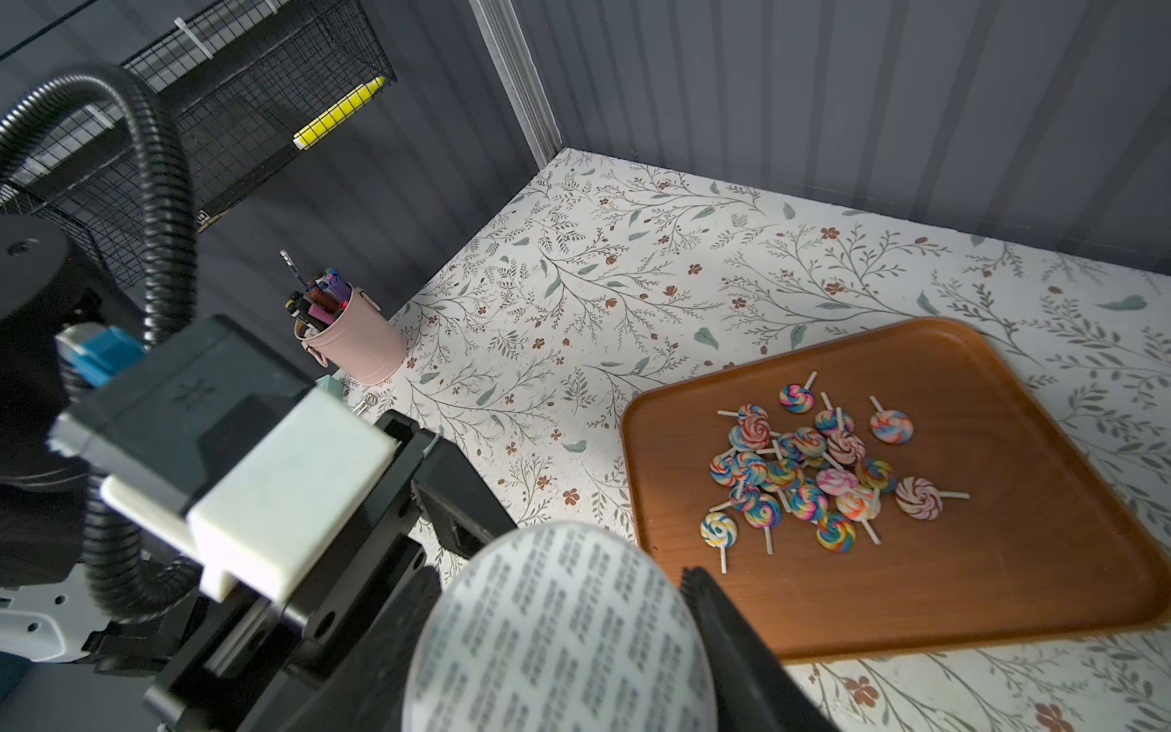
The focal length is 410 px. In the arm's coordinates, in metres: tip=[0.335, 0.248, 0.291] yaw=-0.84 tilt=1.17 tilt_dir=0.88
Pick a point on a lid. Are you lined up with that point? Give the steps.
Lid: pixel (565, 633)
Spot straight below the gripper: (570, 593)
Offset right in the picture ≈ 0.009 m
Offset up in the picture ≈ -0.011 m
Picture right, in the arm's axes = (cos(yaw), sin(yaw)) = (cos(-0.84), sin(-0.84)) = (0.667, -0.745)
Picture up, in the arm's axes = (-sin(yaw), cos(yaw)) = (0.745, 0.667)
Move = offset right × picture right + offset up × picture up = 0.009 × (0.667, -0.745) + (-0.011) × (0.745, 0.667) = (-0.002, -0.014) m
Target = tip + move = (0.335, 0.248) + (-0.002, -0.014) = (0.333, 0.234) m
Distance to move = √((-0.002)² + (-0.014)²) = 0.014 m
Lined up (within 0.02 m)? 0.014 < 0.02, so yes
